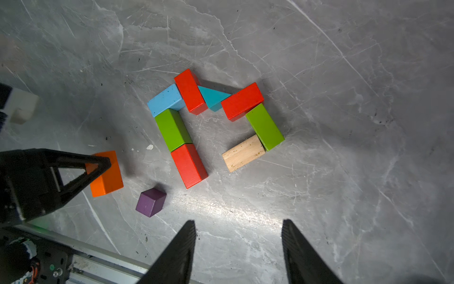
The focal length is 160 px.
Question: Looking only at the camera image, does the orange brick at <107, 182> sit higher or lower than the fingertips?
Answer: Higher.

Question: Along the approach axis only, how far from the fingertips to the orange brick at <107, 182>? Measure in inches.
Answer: 4.9 in.

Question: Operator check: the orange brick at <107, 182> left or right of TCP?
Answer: Left.

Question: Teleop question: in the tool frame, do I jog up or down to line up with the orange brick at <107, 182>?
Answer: Down.

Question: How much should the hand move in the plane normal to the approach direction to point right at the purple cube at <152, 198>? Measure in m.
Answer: 0.129 m left, 0.105 m down.

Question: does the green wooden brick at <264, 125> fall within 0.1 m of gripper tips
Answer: No.

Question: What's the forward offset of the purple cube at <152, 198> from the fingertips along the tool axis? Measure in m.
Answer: 0.125 m.

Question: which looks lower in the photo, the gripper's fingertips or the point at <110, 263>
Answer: The point at <110, 263>.

